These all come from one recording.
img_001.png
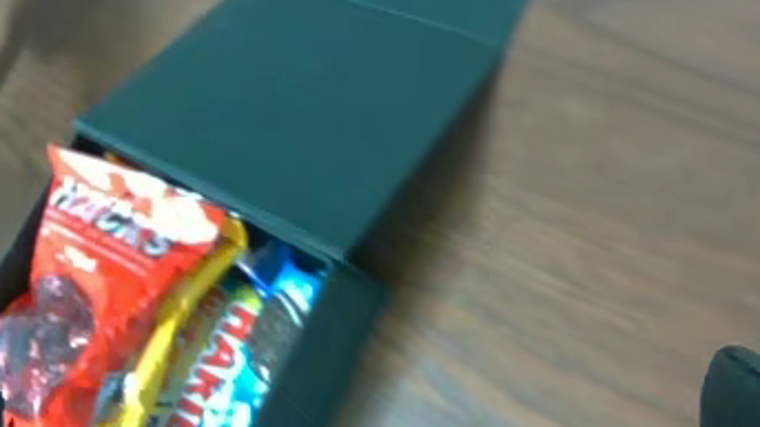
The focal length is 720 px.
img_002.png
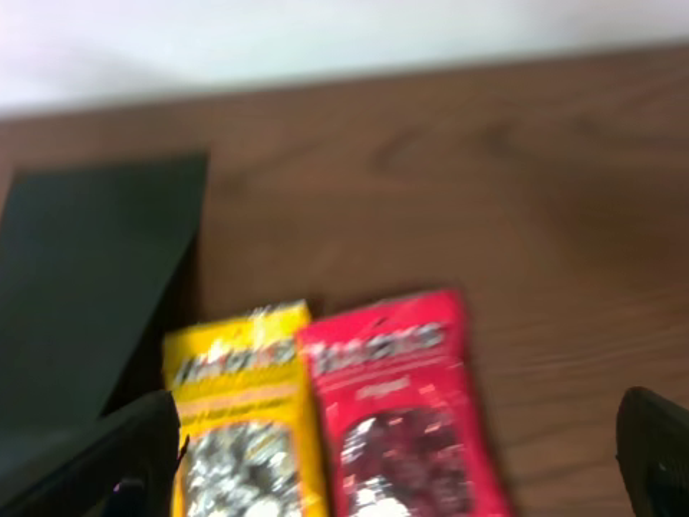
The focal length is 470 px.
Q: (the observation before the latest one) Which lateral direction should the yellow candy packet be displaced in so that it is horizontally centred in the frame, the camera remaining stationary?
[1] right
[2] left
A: [1]
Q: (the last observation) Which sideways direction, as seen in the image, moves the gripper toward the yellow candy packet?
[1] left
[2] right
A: [1]
